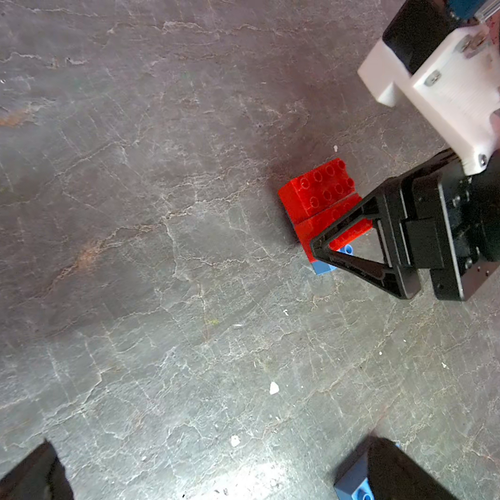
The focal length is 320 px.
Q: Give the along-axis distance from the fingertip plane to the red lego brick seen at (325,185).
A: 8.1 inches
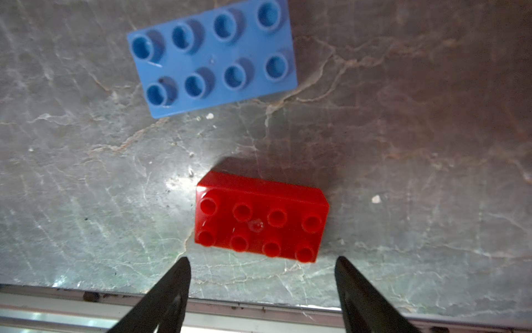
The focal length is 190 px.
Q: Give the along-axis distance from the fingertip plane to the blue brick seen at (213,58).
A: 0.8 inches
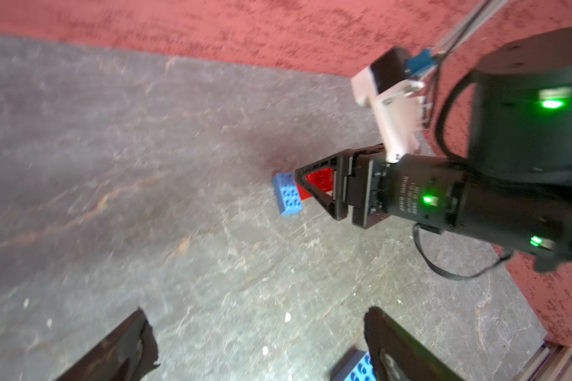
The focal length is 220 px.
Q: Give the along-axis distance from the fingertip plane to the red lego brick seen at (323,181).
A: 7.6 inches
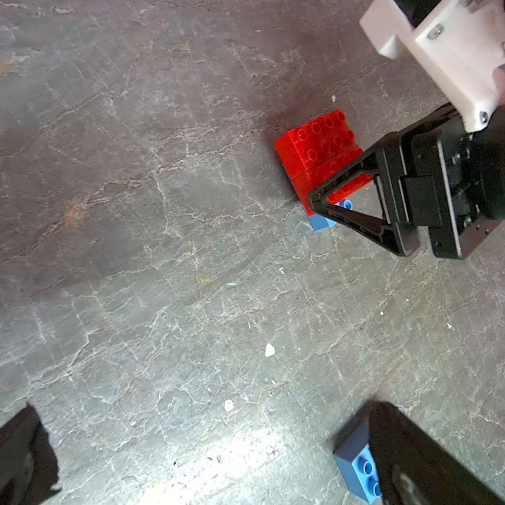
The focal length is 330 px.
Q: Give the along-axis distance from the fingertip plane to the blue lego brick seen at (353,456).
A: 3.5 inches
